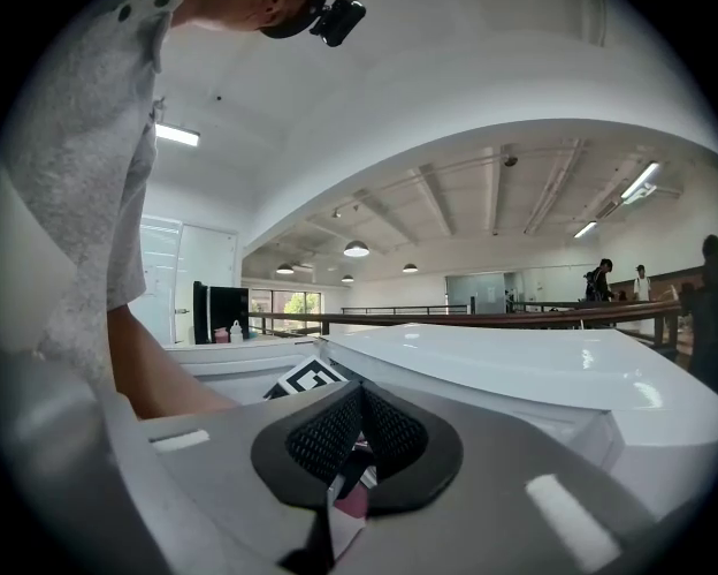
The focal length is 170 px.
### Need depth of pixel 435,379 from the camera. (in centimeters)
Roughly 11.7 centimeters

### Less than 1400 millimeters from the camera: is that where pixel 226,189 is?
No

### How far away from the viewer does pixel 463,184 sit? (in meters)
Roughly 2.933 meters

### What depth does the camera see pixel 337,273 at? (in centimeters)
Roughly 518.8 centimeters

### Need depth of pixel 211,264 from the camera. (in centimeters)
Roughly 231.9 centimeters

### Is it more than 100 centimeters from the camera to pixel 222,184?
Yes

